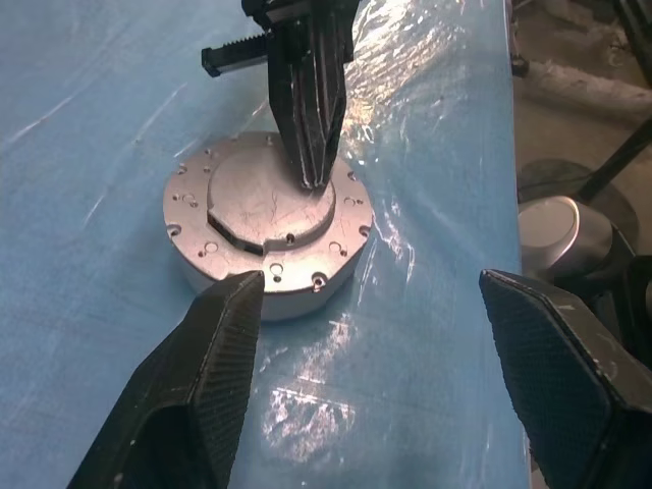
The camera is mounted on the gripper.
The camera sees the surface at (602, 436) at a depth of 0.06 m.
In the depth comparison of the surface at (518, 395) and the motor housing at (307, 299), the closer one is the surface at (518, 395).
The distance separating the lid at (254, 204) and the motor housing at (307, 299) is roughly 0.05 m.
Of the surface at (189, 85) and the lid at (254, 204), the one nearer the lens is the lid at (254, 204).
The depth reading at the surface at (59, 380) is 0.17 m.
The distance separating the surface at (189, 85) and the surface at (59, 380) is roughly 0.21 m.
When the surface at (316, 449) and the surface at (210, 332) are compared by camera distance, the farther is the surface at (316, 449).
